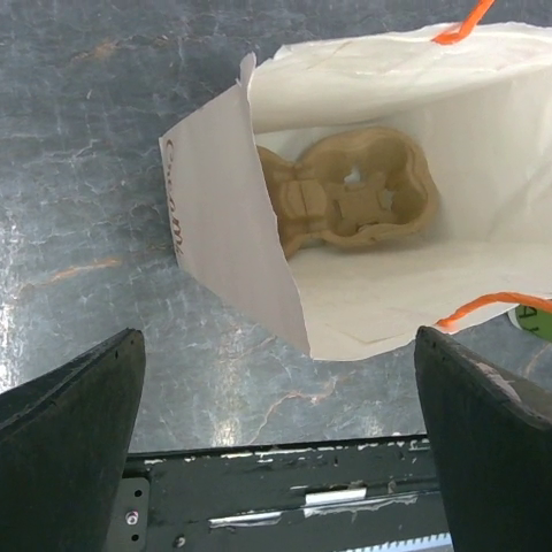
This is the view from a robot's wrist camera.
Question: How much left-right adjustment before the fingers are lined up with the bag at (542, 117)?
A: right: 163 millimetres B: left: 163 millimetres
Answer: A

Question: How much more must the gripper move forward for its fingers to be level with the brown pulp cup carrier at (355, 194)?
A: 265 millimetres B: 183 millimetres
Answer: A

Question: How far apart sideways are the gripper tips and the brown pulp cup carrier at (355, 194), and in what direction?
A: right: 69 millimetres B: left: 69 millimetres
Answer: A

Question: How far forward must the end effector still travel before its fingertips draw level with the bag at (542, 117)?
A: 188 millimetres B: 50 millimetres C: 97 millimetres
Answer: A

